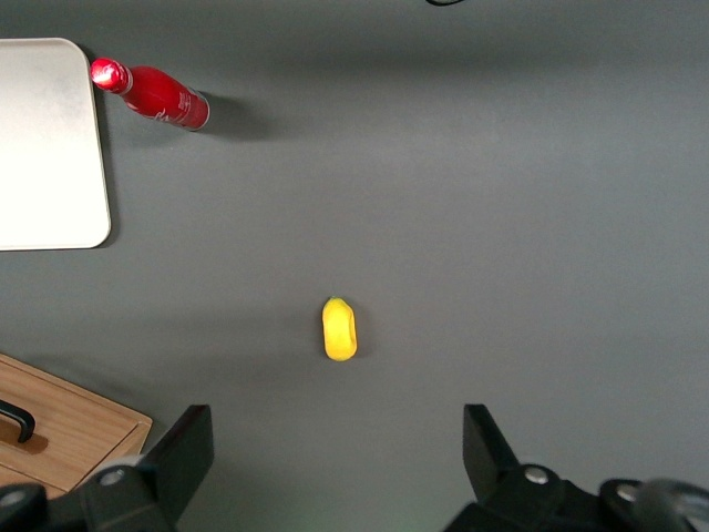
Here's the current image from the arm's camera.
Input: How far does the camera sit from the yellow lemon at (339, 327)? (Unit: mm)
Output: 559 millimeters.
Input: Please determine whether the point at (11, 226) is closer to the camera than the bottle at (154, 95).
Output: No.
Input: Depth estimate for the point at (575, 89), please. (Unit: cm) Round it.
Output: 55 centimeters.
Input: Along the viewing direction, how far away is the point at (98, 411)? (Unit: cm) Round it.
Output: 59 centimeters.
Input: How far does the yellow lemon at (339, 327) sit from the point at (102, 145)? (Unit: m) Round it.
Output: 0.40 meters.
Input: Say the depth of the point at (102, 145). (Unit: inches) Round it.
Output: 22 inches.
